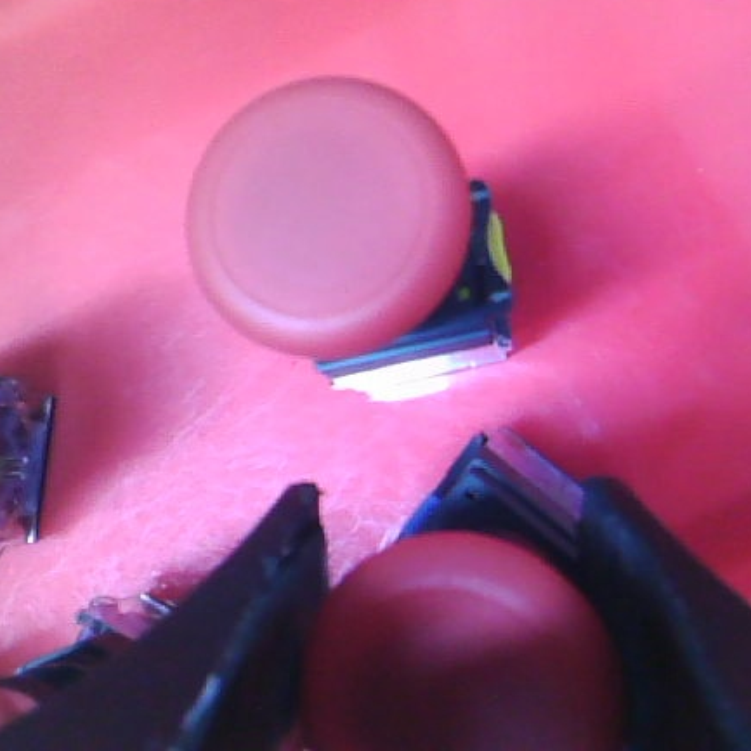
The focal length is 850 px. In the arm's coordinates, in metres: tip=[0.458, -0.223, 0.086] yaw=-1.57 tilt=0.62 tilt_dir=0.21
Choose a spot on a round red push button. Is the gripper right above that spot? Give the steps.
Round red push button: at (465, 649)
Where the gripper would land: (472, 549)
Error right in the picture ≈ 0.003 m
Error up in the picture ≈ -0.009 m
Picture right, in the arm's axes = (cos(yaw), sin(yaw)) = (cos(-1.57), sin(-1.57)) = (0.001, -1.000)
Picture up, in the arm's axes = (-sin(yaw), cos(yaw)) = (1.000, 0.001)
Move = error right × picture right + error up × picture up = 0.003 × (0.001, -1.000) + (-0.009) × (1.000, 0.001) = (-0.009, -0.003) m
New position = tip + move = (0.458, -0.223) + (-0.009, -0.003) = (0.449, -0.226) m
Distance to move = √((-0.009)² + (-0.003)²) = 0.009 m
Lined up (within 0.02 m)? 0.009 < 0.02, so yes
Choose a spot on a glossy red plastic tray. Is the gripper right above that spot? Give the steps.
Glossy red plastic tray: at (734, 146)
Where the gripper would land: (472, 549)
Error right in the picture ≈ 0.051 m
Error up in the picture ≈ 0.083 m
Picture right, in the arm's axes = (cos(yaw), sin(yaw)) = (cos(-1.57), sin(-1.57)) = (0.001, -1.000)
Picture up, in the arm's axes = (-sin(yaw), cos(yaw)) = (1.000, 0.001)
Move = error right × picture right + error up × picture up = 0.051 × (0.001, -1.000) + 0.083 × (1.000, 0.001) = (0.083, -0.051) m
New position = tip + move = (0.458, -0.223) + (0.083, -0.051) = (0.541, -0.274) m
Distance to move = √(0.083² + (-0.051)²) = 0.097 m
Lined up (within 0.02 m)? 0.097 ≥ 0.02, so no
